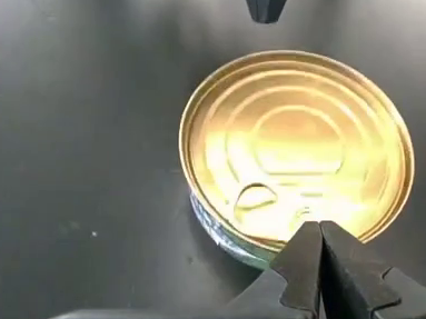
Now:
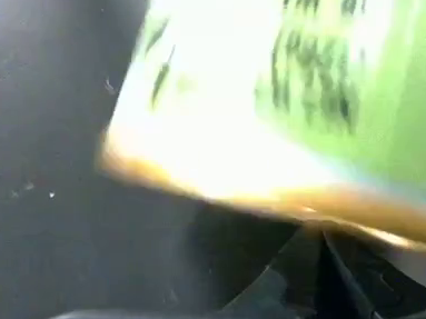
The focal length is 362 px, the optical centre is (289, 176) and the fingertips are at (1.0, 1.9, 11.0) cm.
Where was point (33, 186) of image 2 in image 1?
[80, 225]
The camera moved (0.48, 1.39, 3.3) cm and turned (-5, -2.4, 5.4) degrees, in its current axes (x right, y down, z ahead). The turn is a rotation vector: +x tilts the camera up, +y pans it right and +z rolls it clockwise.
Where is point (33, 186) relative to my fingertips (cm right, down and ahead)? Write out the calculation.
In image 1: (80, 225)
Lens distortion: small
Corrected for the turn = (80, 225) rotated by (5, 2.4, -5.4) degrees = (106, 210)
Parallax in x = 106 - 33 = 73 px
Pixels from centre = 106 - 289 = -183 px
Depth = (focal length * move right - pixels from centre * move ahead) / parallax = (362 * 0.48 - (-183) * 3.3) / 73 = (173.76 - (-603.9)) / 73 = 777.66 / 73 = 10.7 cm
Right of the camera = (x - centre x) * depth / focal length = (33 - 289) * 10.7 / 362 = -7.6 cm
Down from the camera = (y - centre y) * depth / focal length = (186 - 176) * 10.7 / 362 = 0.3 cm
From the fingertips = (right, down, depth) - fingertips = (-7.6, 0.3, 10.7) - (1.0, 1.9, 11.0) = (-8.6, -1.6, -0.3) cm
If I closed now, would that point be between the fingertips? no
